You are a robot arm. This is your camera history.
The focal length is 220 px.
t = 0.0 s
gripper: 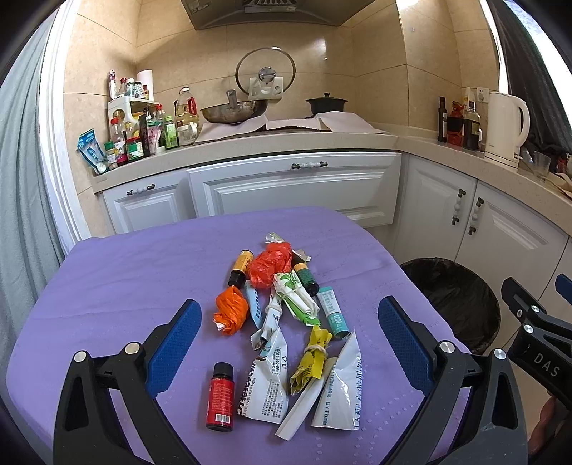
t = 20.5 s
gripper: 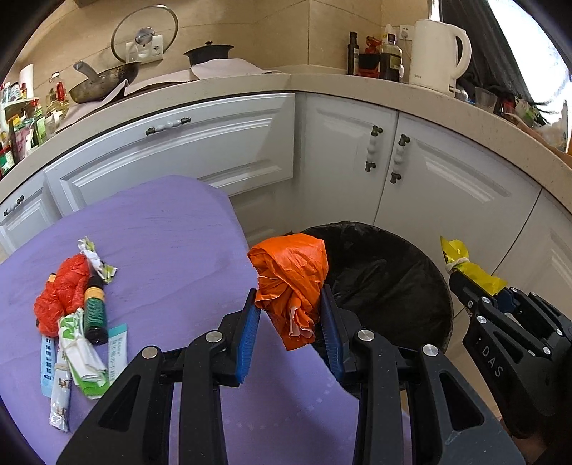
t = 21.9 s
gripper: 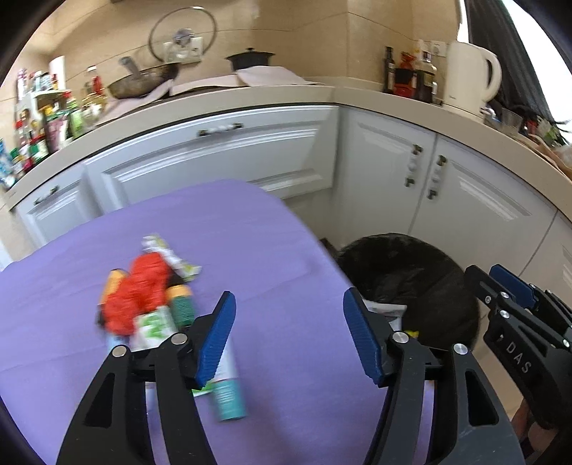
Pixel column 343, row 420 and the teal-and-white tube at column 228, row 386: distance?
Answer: 8.5 centimeters
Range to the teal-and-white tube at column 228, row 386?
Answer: 12.4 centimeters
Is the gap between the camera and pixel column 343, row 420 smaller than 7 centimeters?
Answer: no
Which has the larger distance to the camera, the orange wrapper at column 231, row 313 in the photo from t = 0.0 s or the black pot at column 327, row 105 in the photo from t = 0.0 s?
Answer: the black pot
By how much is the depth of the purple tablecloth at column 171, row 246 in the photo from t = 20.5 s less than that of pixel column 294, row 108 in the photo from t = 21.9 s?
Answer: 34.9 centimeters
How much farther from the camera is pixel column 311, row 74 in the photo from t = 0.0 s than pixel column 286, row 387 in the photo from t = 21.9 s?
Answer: 86.9 centimeters
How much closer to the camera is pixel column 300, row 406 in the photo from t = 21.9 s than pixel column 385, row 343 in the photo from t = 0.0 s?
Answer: 8.5 centimeters
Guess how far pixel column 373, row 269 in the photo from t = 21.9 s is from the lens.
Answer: 40.4 centimeters
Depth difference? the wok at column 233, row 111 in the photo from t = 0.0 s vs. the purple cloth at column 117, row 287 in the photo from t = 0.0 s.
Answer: 44.4 centimeters
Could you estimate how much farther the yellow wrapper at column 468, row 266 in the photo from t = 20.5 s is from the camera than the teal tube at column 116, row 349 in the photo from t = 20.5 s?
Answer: 2.6 centimeters
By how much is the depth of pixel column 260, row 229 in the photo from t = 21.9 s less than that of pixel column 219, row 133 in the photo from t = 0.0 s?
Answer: 45.2 centimeters
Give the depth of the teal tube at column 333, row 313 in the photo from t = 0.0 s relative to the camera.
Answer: 24.1 centimeters
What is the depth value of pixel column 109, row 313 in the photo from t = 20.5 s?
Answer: 14.0 centimeters
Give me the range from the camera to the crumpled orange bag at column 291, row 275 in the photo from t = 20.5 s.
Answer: 10.1 centimeters
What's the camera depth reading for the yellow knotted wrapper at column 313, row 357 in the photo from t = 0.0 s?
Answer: 18.7 centimeters
